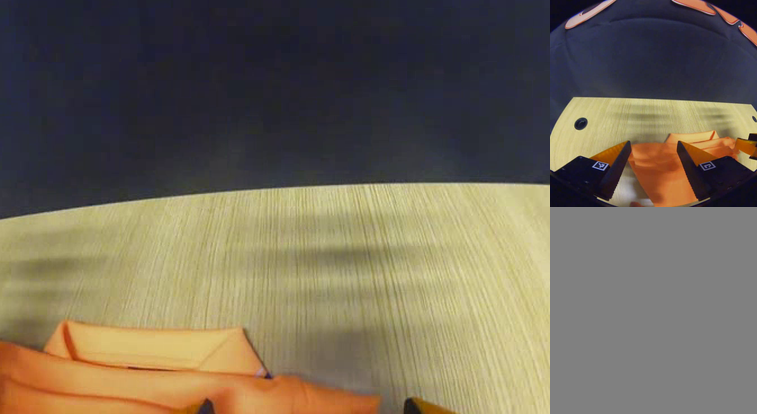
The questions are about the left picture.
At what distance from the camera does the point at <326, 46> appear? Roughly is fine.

About 229 millimeters.

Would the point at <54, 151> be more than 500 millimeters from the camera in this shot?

No.

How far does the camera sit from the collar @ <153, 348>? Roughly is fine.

About 224 millimeters.

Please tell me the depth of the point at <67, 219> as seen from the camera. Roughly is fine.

About 370 millimeters.

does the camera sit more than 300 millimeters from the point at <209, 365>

No.

